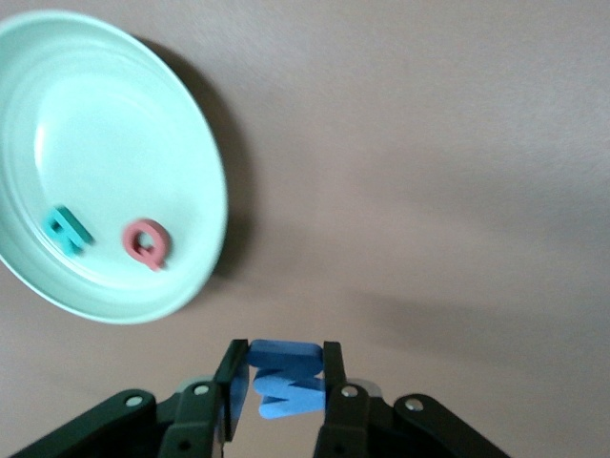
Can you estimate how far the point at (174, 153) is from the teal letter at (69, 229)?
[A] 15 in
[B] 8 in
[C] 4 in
C

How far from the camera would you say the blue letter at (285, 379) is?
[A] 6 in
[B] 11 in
A

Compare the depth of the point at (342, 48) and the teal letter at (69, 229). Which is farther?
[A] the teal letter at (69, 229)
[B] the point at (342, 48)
A

